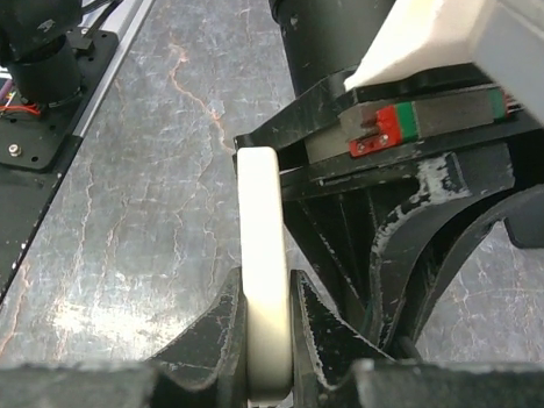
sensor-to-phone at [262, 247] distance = 121 mm
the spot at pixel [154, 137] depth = 462 mm
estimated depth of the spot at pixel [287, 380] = 112 mm
